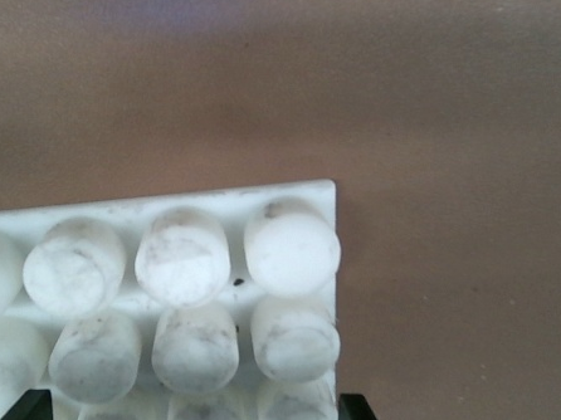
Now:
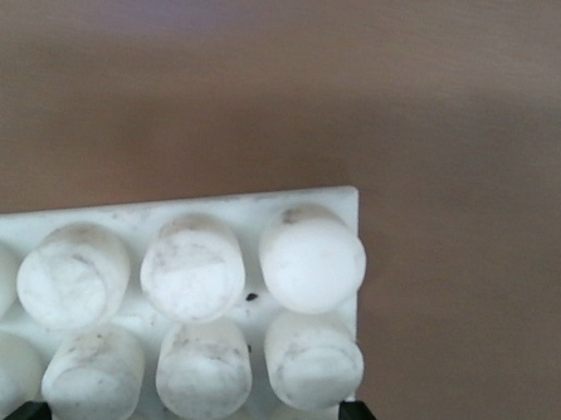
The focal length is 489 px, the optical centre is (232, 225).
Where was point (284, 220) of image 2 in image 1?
moved
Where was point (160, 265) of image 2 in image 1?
moved
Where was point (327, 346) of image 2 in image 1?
moved
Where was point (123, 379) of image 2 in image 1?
moved
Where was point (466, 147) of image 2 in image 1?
out of view
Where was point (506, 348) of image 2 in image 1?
hidden
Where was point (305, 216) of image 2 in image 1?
moved
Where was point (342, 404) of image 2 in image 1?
on the gripper
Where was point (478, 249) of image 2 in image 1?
out of view
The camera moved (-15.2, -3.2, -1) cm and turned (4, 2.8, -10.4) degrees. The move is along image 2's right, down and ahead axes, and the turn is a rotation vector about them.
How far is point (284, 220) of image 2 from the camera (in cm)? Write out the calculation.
In image 1: it moved, so can't triangulate
Depth by eye: about 13.0 cm
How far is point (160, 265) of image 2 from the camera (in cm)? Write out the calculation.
In image 1: it moved, so can't triangulate
Depth by eye: about 12.7 cm
